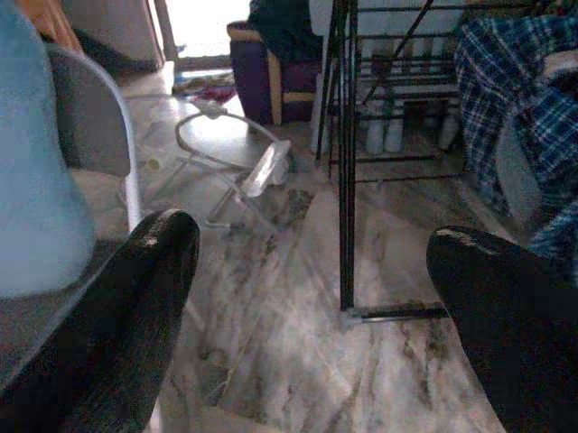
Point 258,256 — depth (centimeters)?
Close to 115.7 cm.
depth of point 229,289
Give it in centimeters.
The camera is 106.2 cm from point 229,289.
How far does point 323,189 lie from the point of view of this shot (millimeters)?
Estimated at 1408 mm.
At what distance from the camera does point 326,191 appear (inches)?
55.0 in, roughly.
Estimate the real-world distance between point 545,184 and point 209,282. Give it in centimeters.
Around 92.1 cm, point to point.
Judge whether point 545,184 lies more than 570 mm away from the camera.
No
